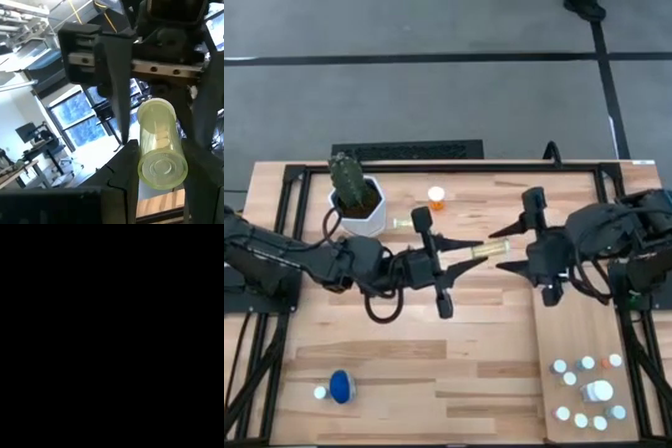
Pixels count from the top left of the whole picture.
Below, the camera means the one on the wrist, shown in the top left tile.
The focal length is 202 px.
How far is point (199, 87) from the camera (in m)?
0.169
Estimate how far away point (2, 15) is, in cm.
281.2
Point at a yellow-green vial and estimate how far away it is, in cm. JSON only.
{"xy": [161, 144], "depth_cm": 9.3}
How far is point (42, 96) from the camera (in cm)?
495.2
